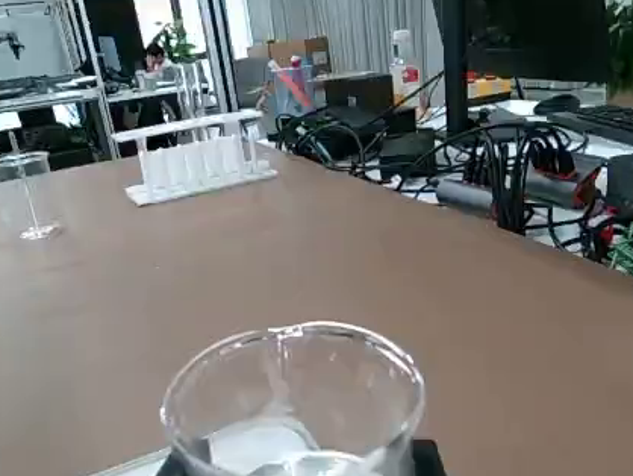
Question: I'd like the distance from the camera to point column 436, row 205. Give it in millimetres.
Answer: 677 millimetres from the camera.

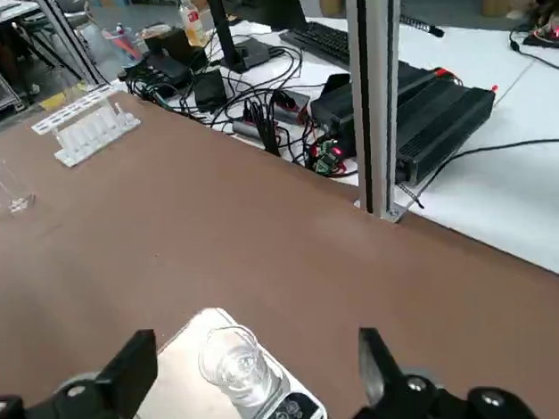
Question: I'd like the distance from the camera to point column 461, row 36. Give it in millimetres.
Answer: 931 millimetres from the camera.

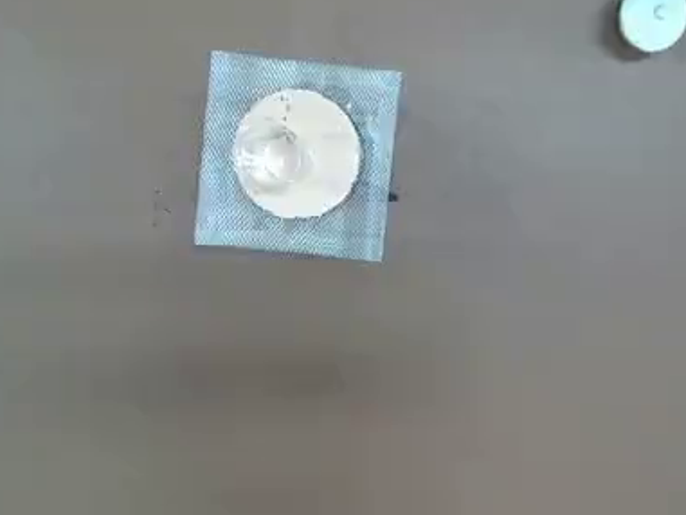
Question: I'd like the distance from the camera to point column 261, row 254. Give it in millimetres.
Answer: 608 millimetres from the camera.

